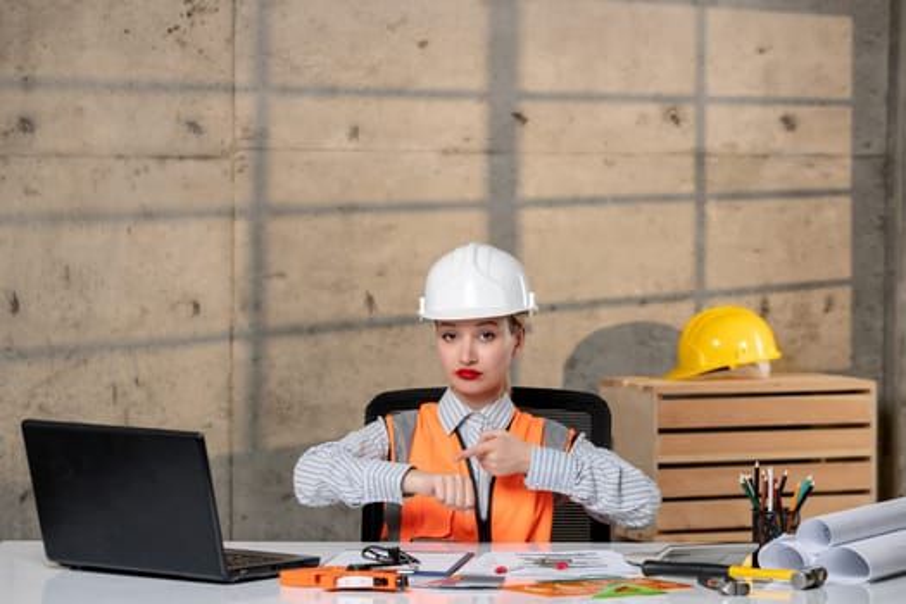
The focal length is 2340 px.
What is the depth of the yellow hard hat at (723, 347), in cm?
795.0
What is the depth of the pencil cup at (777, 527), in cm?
423.3
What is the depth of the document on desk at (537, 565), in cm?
398.4
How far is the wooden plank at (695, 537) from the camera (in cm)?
776.8
